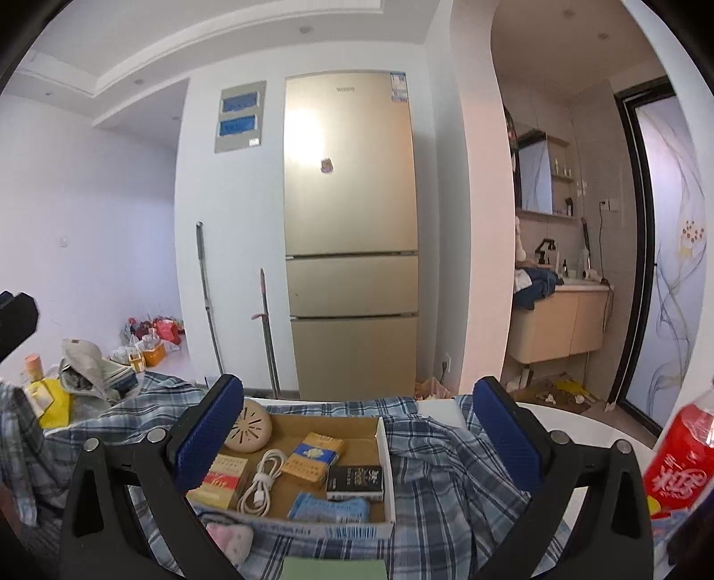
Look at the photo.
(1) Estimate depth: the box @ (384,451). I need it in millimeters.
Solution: approximately 295 mm
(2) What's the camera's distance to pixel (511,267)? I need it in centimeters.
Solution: approximately 111.4 cm
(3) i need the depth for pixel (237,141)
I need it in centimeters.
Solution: approximately 139.0 cm
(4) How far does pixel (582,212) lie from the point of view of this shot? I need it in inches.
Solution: approximately 56.1 in
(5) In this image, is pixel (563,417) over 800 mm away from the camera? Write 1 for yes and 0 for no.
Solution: 0
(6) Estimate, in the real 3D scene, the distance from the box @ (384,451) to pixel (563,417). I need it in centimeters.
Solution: approximately 33.3 cm
